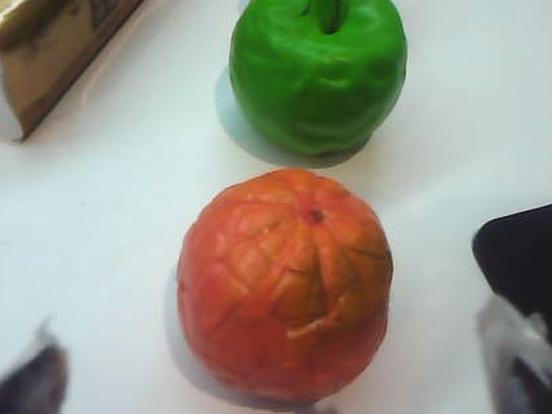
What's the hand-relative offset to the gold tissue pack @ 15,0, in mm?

113 millimeters to the left, 12 millimeters up, 158 millimeters forward.

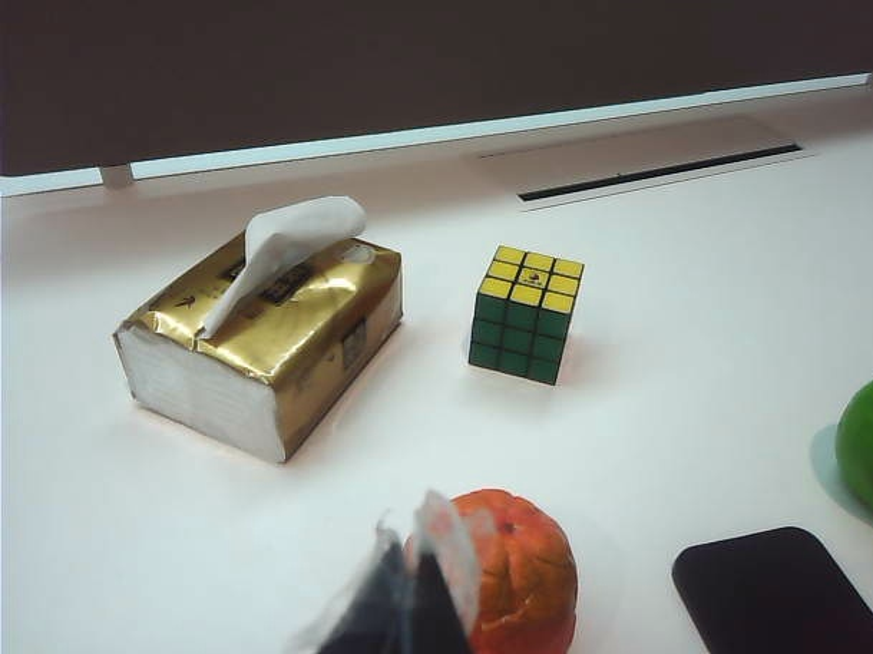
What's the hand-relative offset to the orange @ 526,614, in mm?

28 millimeters to the right, 125 millimeters down, 85 millimeters forward.

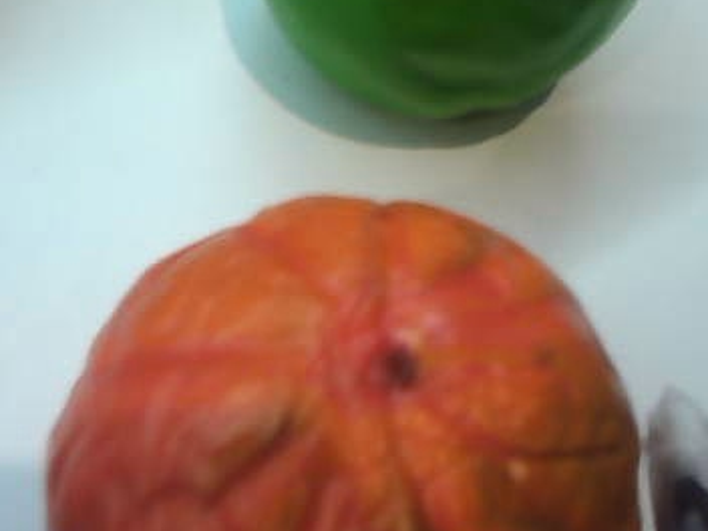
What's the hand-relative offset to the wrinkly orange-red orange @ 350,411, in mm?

6 millimeters to the right, 15 millimeters up, 2 millimeters back.

